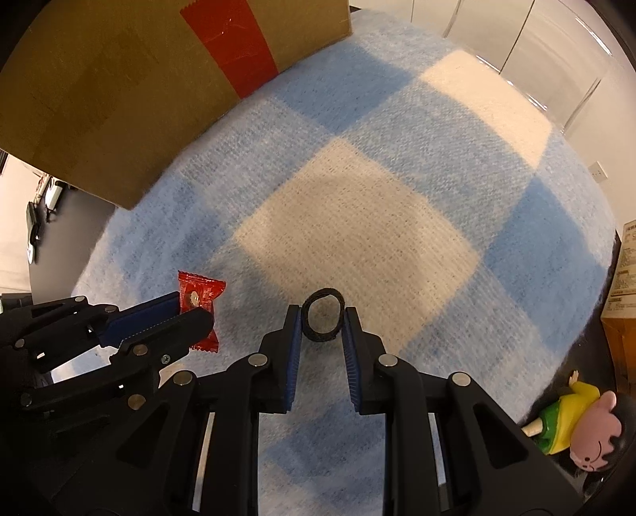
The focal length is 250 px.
- Any idea how far the spot at x=160, y=135 is from the spot at x=185, y=355?
1: 45.9 cm
2: 16.2 cm
3: 27.3 cm
- 2
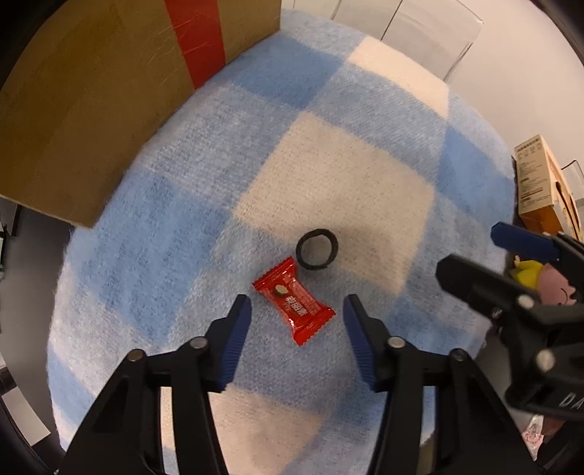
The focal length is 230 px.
- Any idea how far the spot at x=257, y=98 is from the spot at x=485, y=238?
1: 24.9 cm
2: 45.6 cm
3: 13.6 cm
4: 83.3 cm
- 1
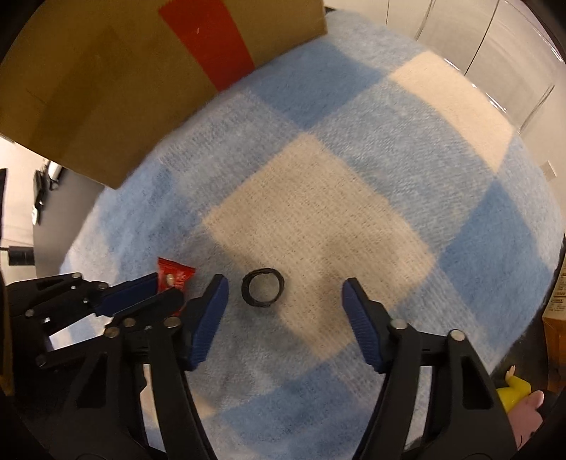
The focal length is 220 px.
- Any idea how far the spot at x=299, y=276 is from the spot at x=374, y=86?
1: 16.4 cm
2: 35.5 cm
- 1
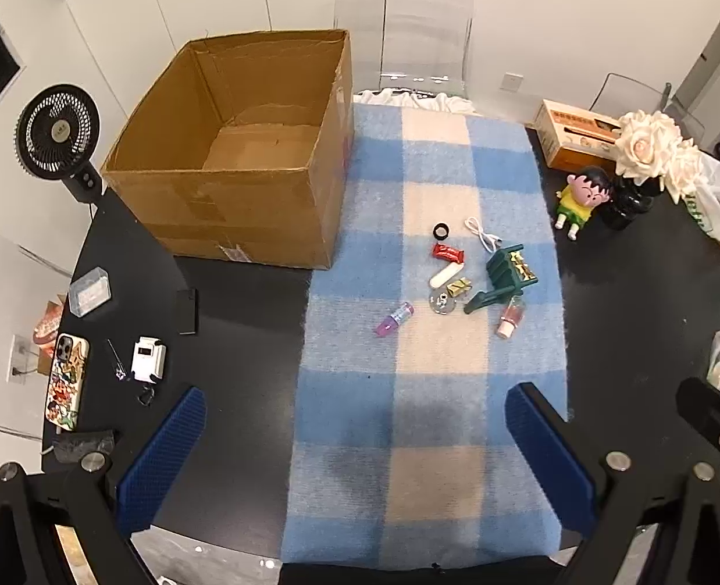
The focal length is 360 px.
- Any idea how far the spot at x=213, y=386 is from the spot at x=321, y=395?
1: 33.0 cm
2: 15.5 cm
- 2
